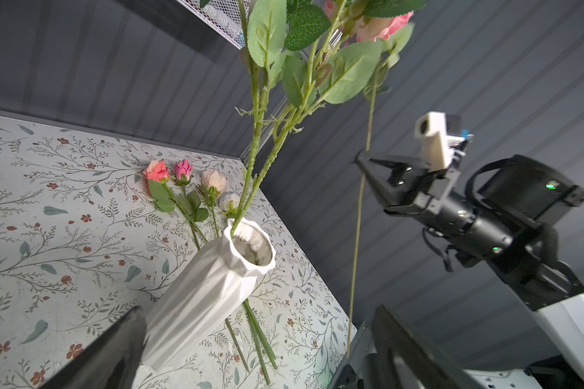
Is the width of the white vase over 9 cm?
nope
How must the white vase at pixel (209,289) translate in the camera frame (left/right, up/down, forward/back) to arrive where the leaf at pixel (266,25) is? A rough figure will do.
right 6 cm, then up 21 cm, then back 9 cm
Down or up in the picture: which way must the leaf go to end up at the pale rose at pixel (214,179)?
down
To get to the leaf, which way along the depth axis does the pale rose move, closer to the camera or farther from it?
closer
